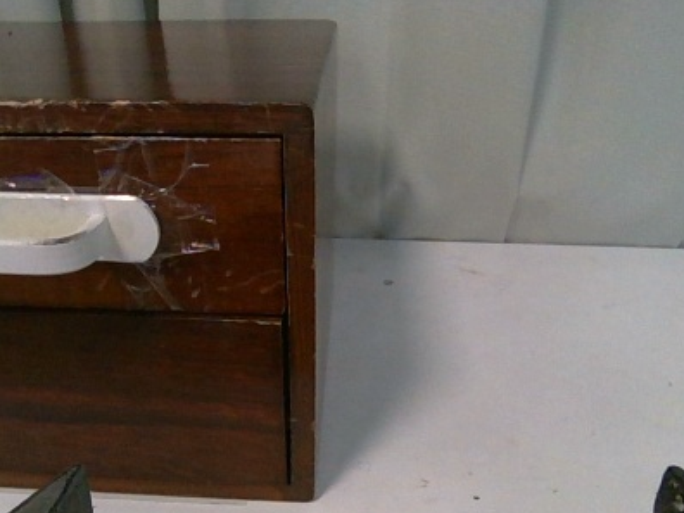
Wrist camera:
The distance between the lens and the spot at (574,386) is 47.1cm.
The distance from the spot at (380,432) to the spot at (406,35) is 32.9cm.
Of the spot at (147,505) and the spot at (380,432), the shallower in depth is the spot at (147,505).
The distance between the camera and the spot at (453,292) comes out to 58.6cm.
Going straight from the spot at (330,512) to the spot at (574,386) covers 20.6cm.
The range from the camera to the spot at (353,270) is 62.2cm.
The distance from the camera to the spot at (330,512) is 35.6cm.
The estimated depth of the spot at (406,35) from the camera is 57.9cm.
